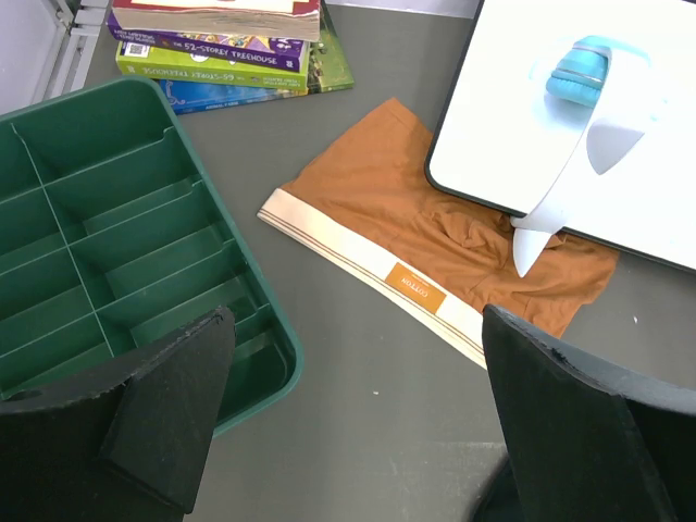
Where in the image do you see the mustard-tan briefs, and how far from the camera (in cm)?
(414, 208), 43.0 cm

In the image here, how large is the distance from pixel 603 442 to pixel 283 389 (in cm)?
24.4

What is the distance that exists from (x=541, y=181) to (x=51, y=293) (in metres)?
0.459

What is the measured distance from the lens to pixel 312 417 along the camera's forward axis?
363mm

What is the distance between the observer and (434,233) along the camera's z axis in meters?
0.422

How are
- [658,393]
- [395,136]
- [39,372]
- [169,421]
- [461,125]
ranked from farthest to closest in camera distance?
[395,136] > [461,125] > [39,372] > [169,421] > [658,393]

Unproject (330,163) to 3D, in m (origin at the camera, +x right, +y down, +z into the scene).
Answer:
(-0.025, -0.103, 0.446)

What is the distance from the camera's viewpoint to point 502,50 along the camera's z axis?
44.1 cm

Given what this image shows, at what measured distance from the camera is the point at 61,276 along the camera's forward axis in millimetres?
352

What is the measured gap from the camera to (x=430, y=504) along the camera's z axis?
0.347m

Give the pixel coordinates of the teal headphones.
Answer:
[579, 75]

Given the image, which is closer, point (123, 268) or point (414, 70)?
point (123, 268)

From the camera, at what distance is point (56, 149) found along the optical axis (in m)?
0.380

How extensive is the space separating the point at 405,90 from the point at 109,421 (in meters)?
0.494

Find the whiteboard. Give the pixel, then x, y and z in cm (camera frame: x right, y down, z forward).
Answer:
(522, 97), at (17.3, -16.8, 43.1)

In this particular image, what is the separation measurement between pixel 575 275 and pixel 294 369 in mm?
292

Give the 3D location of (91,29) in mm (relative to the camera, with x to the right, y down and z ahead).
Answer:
(-320, -284, 514)

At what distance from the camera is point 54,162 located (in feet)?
1.275

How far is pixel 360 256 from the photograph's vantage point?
0.415m

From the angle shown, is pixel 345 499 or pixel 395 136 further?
pixel 395 136
